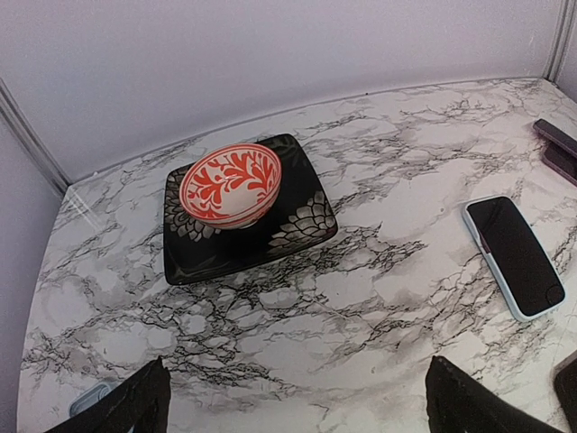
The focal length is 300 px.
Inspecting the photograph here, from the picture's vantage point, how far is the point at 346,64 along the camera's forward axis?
1.598 feet

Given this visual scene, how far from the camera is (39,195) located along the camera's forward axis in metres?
0.45

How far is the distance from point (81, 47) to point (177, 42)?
167mm

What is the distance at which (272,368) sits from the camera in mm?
253

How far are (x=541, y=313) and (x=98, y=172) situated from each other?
724 mm

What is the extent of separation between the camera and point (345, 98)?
51.0 centimetres

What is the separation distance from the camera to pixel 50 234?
0.46 m

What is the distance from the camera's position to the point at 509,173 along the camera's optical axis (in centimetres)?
34.9

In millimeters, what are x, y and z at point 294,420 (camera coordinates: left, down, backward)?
(0, 167, -220)

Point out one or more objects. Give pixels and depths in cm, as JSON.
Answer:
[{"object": "red-and-white patterned bowl", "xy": [231, 182], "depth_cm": 36.6}, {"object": "black square plate", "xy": [297, 225], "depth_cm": 33.4}]

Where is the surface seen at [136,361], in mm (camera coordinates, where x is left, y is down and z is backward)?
(166, 146, -269)

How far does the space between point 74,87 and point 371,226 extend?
53.0 cm

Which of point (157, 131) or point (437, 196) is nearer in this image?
point (437, 196)

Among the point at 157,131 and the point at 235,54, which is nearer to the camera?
the point at 235,54

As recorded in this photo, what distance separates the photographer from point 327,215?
32.0 centimetres

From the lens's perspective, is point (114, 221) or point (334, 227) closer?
point (334, 227)

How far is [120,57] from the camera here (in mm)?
390

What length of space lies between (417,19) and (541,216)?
1.286 ft
